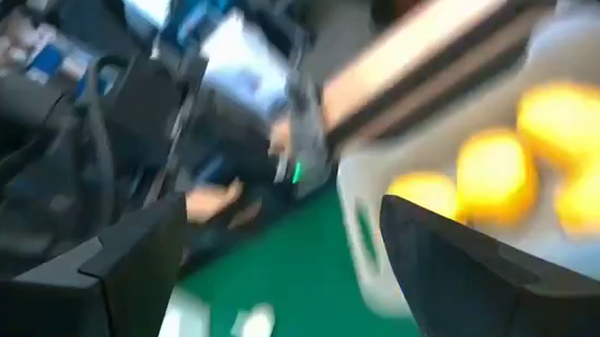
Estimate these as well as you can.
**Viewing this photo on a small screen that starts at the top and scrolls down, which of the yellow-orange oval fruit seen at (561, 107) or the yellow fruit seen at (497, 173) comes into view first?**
The yellow-orange oval fruit.

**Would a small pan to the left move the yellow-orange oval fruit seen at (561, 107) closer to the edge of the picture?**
Yes.

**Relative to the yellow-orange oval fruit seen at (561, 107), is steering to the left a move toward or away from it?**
Away from.

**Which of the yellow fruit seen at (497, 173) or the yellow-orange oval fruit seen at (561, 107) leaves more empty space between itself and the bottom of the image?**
The yellow-orange oval fruit.

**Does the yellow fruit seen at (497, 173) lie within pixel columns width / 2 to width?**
Yes.

